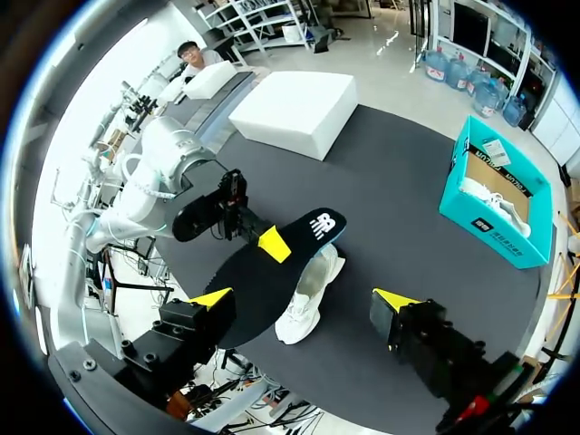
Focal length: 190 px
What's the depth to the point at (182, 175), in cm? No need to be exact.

~22 cm

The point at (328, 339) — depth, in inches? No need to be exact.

~17 in

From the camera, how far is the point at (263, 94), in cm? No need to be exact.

~58 cm

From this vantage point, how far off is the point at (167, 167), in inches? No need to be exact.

~9 in

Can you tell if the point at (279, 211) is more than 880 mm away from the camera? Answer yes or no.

no

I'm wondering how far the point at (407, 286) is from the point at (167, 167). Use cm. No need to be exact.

~57 cm

